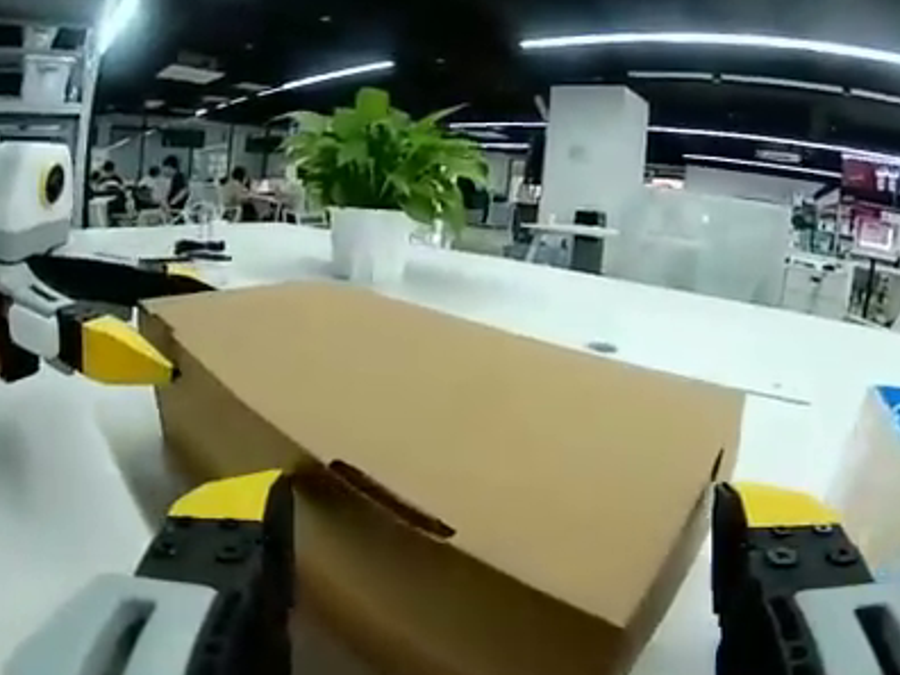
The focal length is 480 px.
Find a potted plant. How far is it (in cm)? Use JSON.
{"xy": [387, 171], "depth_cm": 75.8}
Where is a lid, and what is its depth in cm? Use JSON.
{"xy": [557, 462], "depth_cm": 12.1}
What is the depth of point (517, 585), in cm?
7.7
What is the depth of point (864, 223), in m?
2.55
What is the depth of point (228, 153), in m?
5.11
